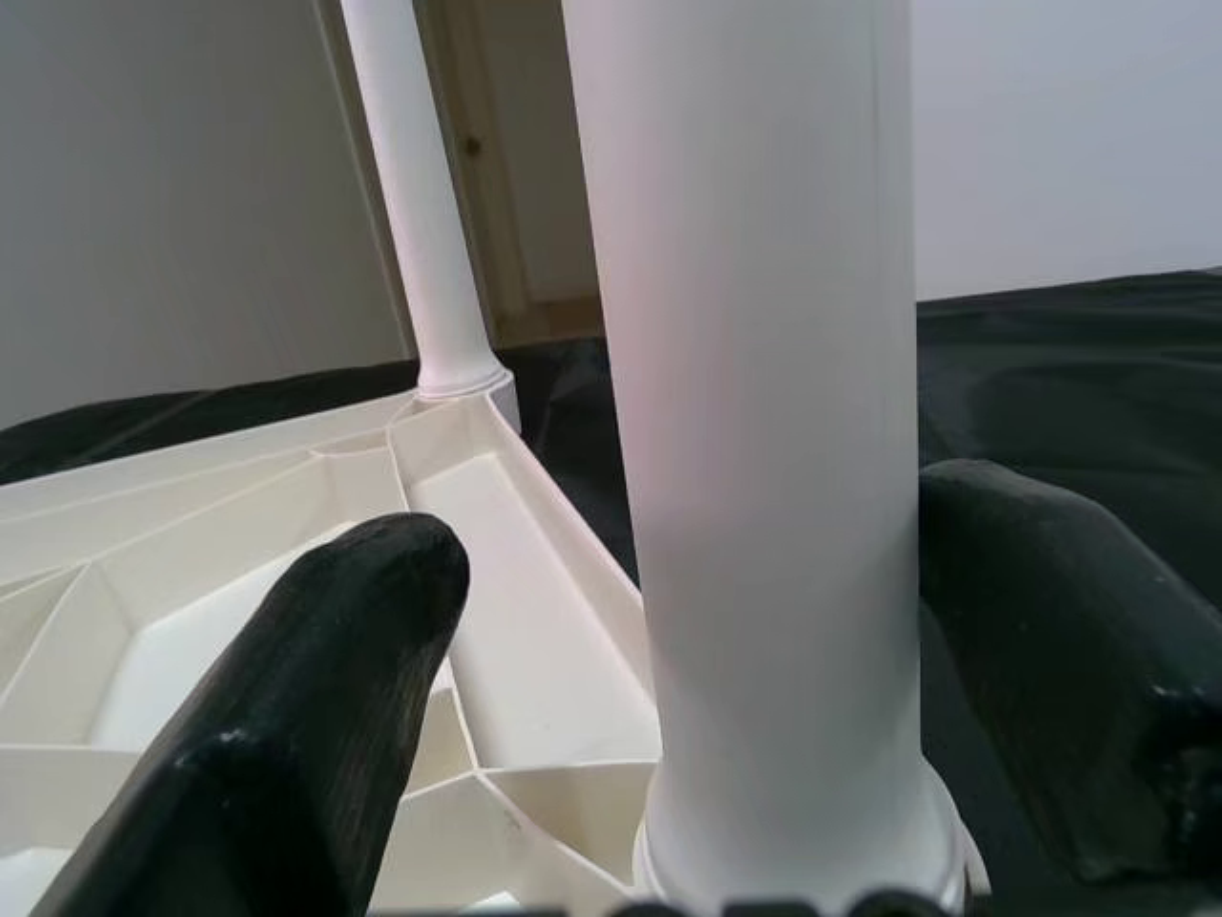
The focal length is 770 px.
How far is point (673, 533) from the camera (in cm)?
8.7
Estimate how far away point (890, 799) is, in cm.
9.2
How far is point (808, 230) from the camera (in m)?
0.072
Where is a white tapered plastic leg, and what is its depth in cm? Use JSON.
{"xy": [745, 125], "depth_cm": 6.9}
